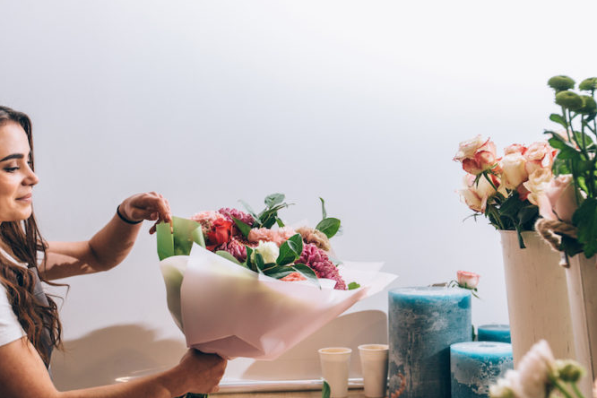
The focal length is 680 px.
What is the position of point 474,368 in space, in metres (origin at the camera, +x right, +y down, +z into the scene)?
(0.37, 0.36, 1.47)

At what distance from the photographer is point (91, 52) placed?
1730 mm

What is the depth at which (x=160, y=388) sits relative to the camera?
1.19m

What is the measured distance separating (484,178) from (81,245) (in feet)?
3.18

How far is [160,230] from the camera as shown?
1258 mm

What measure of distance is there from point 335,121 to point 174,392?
2.86 ft

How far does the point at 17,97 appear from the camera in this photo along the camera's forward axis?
5.60 feet

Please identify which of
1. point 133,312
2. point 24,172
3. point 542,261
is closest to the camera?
point 542,261

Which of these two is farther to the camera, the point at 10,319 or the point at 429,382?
the point at 429,382

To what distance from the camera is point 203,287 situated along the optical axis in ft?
3.54

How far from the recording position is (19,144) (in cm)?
134

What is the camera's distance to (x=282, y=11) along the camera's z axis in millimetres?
1784

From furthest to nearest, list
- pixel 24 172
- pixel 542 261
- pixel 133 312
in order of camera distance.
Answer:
pixel 133 312 → pixel 24 172 → pixel 542 261

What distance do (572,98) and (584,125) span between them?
8 centimetres

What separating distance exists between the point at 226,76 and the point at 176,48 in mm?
150

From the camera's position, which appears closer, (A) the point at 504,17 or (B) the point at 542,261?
(B) the point at 542,261

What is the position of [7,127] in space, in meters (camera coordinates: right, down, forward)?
(-0.58, -0.14, 1.32)

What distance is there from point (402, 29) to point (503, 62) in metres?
0.29

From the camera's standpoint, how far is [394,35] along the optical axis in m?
1.81

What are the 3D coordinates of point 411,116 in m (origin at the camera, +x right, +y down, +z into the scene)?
(0.30, -0.22, 1.82)

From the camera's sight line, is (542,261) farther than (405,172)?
No

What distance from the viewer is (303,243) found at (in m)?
1.30

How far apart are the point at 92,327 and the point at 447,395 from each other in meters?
0.89
